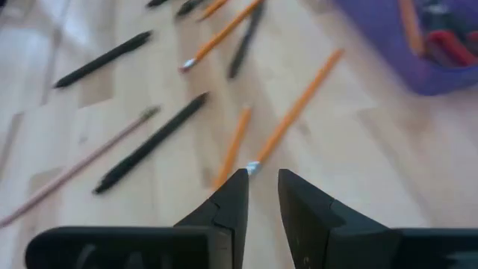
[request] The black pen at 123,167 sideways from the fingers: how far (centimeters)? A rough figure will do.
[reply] left 12 centimeters
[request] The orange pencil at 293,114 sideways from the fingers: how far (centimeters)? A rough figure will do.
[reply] right 4 centimeters
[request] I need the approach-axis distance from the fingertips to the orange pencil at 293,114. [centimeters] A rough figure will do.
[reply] about 13 centimeters
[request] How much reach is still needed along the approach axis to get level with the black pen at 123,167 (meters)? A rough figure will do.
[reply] about 0.11 meters
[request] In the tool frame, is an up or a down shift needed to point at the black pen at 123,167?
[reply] down
